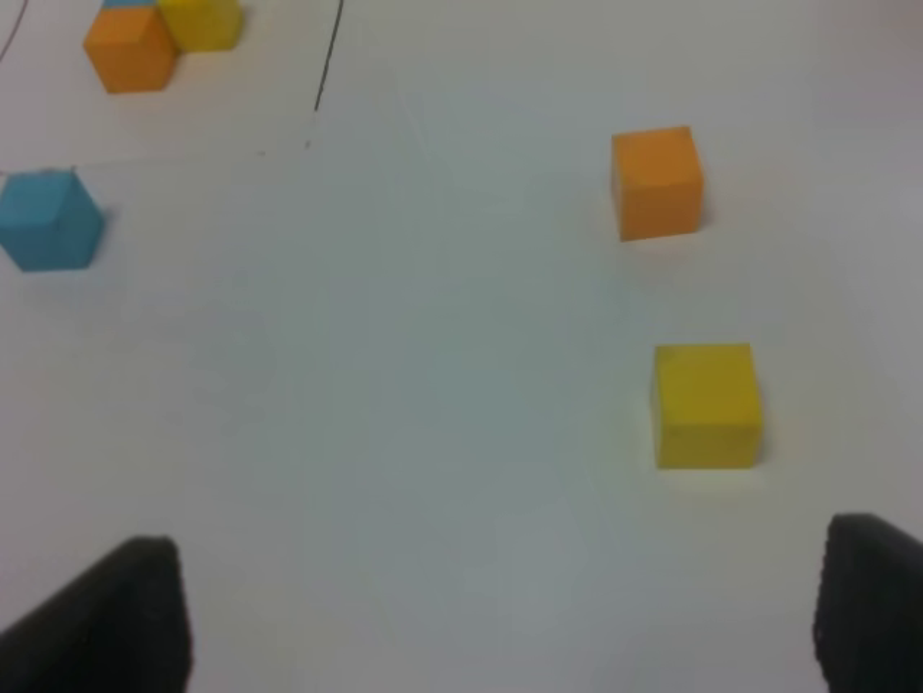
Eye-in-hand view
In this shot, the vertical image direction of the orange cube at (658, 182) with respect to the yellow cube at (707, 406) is up.
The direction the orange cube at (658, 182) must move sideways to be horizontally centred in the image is left.
